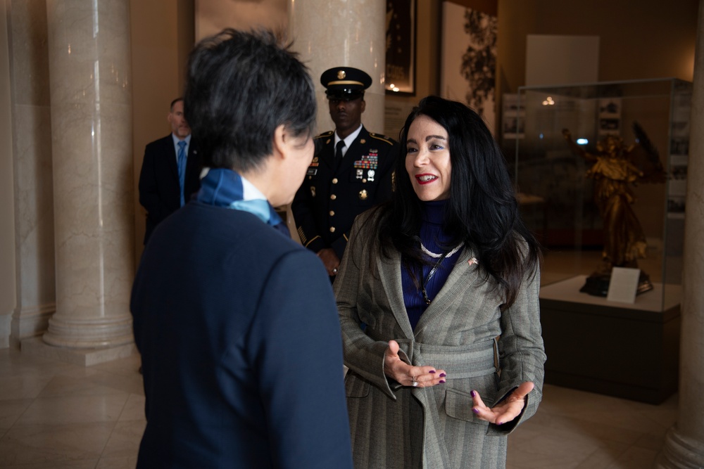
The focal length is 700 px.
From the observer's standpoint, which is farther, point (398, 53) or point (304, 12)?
point (398, 53)

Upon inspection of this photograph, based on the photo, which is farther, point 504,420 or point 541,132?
point 541,132

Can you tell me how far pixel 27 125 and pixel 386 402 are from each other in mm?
5149

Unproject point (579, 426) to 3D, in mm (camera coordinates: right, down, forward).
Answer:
(1404, 1185, 4336)

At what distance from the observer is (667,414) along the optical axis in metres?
4.53

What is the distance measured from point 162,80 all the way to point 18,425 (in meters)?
4.14

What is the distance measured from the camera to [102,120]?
557cm

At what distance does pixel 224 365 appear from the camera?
103 centimetres

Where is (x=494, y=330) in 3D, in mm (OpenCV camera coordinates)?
(401, 271, 1978)

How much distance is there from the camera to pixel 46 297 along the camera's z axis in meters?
6.32

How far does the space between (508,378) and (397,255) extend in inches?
17.9

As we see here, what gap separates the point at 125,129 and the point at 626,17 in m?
10.2

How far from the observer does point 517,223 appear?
2033mm

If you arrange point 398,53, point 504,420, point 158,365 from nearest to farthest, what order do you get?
point 158,365
point 504,420
point 398,53

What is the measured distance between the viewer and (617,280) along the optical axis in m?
5.02

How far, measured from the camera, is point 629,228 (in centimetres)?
534

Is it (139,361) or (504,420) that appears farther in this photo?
(139,361)

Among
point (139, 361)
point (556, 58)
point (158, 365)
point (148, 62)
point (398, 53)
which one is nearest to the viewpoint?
point (158, 365)

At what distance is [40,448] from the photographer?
3934 mm

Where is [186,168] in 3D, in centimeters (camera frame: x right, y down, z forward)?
(-122, -49, 516)

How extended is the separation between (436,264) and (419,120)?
0.42 metres

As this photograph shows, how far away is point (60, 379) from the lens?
5.18 m

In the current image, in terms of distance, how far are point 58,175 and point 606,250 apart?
4369 millimetres
